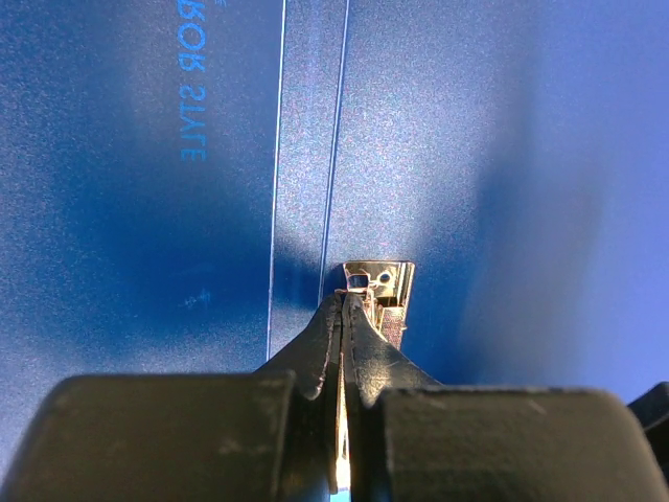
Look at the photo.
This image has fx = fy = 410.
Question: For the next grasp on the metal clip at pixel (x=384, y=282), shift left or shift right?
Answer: right

